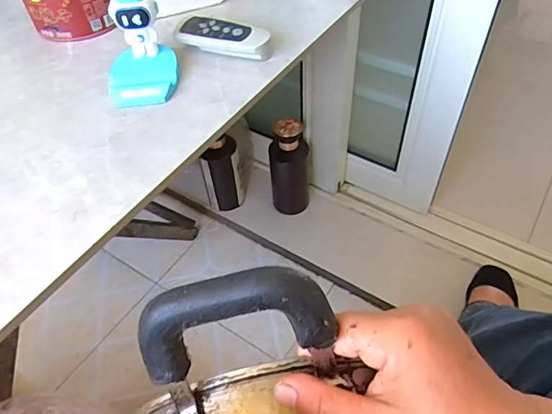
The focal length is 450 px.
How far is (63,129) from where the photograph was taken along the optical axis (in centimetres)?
39.2

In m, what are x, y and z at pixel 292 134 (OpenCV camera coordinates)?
(0.031, -0.133, 0.821)

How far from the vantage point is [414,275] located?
2.922ft

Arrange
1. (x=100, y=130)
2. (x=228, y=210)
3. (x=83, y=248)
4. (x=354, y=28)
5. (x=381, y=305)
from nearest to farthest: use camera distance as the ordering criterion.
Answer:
(x=83, y=248) → (x=100, y=130) → (x=354, y=28) → (x=381, y=305) → (x=228, y=210)

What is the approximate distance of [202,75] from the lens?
0.439 m

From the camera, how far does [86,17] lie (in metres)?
0.475

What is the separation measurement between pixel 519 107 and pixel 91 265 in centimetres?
117.3

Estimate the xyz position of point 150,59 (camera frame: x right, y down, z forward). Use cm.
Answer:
(-12.4, -14.5, 44.0)

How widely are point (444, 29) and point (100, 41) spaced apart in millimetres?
479

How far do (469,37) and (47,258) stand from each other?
2.055ft

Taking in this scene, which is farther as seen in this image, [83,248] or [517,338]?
[517,338]

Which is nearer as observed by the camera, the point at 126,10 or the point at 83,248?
the point at 83,248

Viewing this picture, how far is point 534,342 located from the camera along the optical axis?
45.1 cm

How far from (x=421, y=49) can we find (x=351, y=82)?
0.130 metres

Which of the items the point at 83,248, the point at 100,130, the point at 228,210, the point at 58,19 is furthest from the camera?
the point at 228,210

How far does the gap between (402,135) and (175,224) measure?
1.539 feet

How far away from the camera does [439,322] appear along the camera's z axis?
230mm

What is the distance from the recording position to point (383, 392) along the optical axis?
0.722 feet

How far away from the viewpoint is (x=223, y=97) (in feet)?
1.345

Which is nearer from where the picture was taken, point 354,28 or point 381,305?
point 354,28

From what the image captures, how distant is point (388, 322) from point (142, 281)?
763 mm

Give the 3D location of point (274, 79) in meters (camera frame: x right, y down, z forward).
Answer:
(-0.001, -0.122, 0.430)

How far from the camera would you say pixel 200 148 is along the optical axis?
0.369 meters
